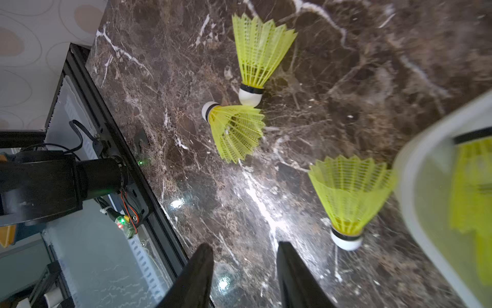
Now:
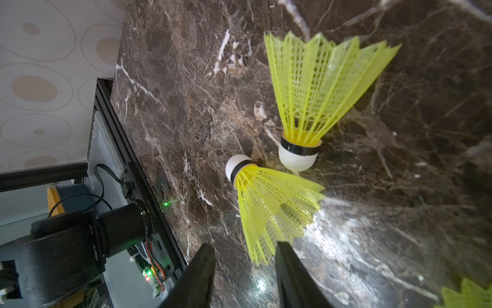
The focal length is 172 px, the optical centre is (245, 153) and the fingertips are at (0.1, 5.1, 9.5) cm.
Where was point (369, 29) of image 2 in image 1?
[290, 25]
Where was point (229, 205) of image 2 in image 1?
[202, 145]
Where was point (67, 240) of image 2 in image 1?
[59, 168]
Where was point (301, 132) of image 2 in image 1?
[251, 76]
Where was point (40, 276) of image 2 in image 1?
[36, 193]
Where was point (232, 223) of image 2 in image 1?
[203, 159]
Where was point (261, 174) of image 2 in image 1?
[225, 110]
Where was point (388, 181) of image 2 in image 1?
[297, 111]
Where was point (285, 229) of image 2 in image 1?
[241, 150]
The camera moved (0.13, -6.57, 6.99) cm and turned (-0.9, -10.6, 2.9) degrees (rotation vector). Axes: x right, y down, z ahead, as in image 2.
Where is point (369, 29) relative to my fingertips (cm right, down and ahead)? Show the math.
Same point in image 1: (290, 25)
Lens distortion: small
Without the rotation = (290, 25) rotated by (0.9, 10.6, -2.9) degrees = (320, 9)
Parallax in x = 320 - 369 = -49 px
Pixels from centre = 320 - 245 = 75 px
Depth = (focal length * move right - pixels from centre * move ahead) / parallax = (172 * 0.13 - 75 * 6.99) / (-49) = (22.36 - 524.25) / (-49) = -501.89 / (-49) = 10.2 cm
Right of the camera ≈ 7.4 cm
Down from the camera ≈ -6.8 cm
From the fingertips = (right, down, depth) - fingertips = (7.4, -6.8, 10.2) - (0.1, 5.1, 9.5) = (7.3, -11.9, 0.7) cm
Between the fingers? no
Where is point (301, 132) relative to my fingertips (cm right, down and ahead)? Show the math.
Same point in image 1: (251, 76)
Lens distortion: small, but non-square pixels can throw off triangulation
Depth ≈ 10.3 cm
Right of the camera ≈ 3.4 cm
Down from the camera ≈ -1.1 cm
From the fingertips = (right, down, depth) - fingertips = (3.4, -1.1, 10.3) - (0.1, 5.1, 9.5) = (3.3, -6.2, 0.8) cm
Between the fingers? no
